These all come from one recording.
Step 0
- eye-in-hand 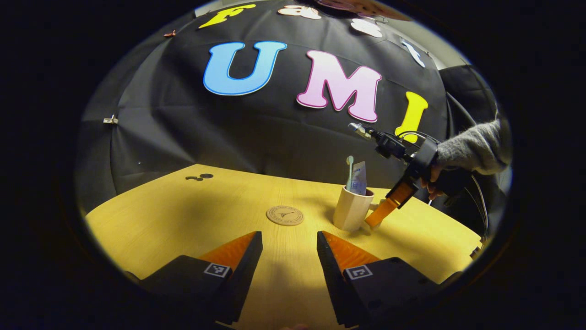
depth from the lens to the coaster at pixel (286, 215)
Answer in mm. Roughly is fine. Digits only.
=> 311
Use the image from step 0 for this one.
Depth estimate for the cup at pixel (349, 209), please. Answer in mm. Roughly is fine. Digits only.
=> 272
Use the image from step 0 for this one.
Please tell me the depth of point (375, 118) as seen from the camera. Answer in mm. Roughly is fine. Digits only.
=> 519
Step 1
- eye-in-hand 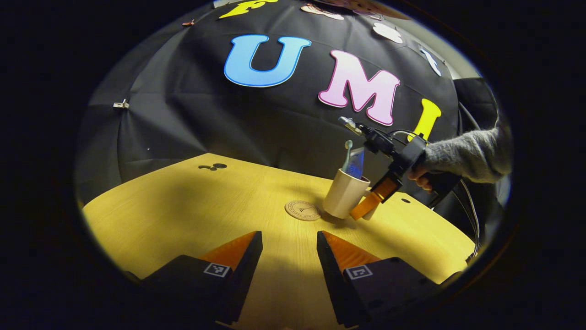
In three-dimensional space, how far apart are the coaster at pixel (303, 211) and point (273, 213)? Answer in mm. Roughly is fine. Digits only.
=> 72
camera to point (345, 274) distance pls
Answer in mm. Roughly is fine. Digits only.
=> 63
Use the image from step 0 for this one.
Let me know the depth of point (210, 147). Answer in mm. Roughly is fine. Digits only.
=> 532
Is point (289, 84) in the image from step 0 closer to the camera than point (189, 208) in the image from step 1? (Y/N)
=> N
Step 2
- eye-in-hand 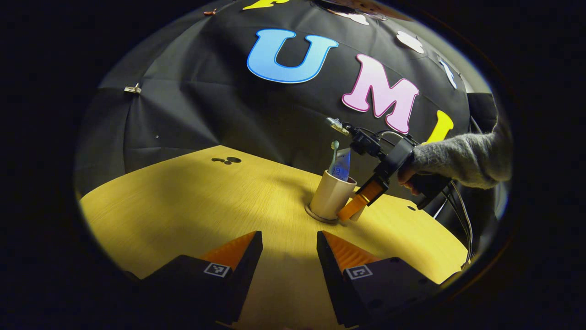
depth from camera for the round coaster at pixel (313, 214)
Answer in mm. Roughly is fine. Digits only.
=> 291
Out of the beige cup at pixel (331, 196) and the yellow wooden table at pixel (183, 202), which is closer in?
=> yellow wooden table
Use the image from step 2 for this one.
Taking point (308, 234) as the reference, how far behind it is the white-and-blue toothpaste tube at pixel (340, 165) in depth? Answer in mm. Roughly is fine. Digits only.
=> 57
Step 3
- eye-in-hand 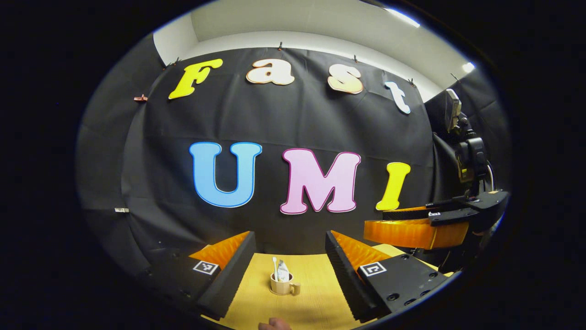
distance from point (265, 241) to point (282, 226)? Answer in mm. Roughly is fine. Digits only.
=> 127
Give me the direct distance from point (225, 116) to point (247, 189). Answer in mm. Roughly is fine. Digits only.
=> 384
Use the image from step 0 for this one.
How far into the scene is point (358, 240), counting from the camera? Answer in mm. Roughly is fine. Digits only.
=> 246
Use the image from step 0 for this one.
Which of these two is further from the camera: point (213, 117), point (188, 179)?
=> point (213, 117)
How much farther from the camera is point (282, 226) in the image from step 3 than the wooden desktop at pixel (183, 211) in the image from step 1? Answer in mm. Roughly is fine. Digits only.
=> 404
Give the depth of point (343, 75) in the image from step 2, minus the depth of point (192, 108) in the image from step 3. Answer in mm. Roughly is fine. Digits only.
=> -143
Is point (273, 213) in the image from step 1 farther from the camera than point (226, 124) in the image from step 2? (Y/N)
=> N
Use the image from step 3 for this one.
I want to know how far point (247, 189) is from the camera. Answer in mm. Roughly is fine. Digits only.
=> 573
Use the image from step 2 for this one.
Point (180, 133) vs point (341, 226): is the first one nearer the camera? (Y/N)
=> N
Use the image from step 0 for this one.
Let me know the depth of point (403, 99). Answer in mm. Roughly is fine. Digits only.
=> 494
